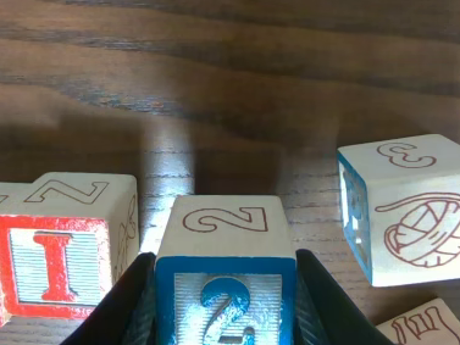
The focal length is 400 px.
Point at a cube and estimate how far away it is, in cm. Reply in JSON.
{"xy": [419, 183], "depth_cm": 9.1}
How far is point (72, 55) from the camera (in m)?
0.116
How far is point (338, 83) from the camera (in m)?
0.115
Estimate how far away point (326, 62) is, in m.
0.114
